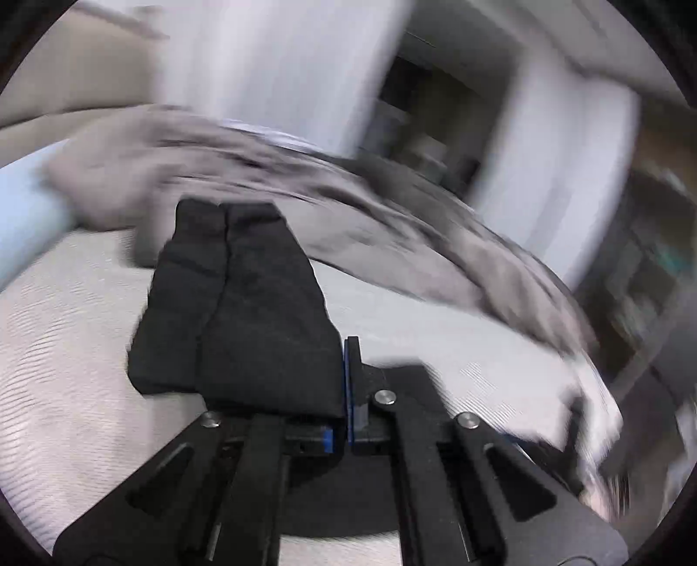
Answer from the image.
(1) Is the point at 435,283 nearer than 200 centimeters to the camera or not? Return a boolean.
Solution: true
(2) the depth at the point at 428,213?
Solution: Depth: 84.6 centimeters.
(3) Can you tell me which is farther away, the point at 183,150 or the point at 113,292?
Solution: Looks like the point at 183,150.
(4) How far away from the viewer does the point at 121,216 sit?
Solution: 50.2 centimeters from the camera.
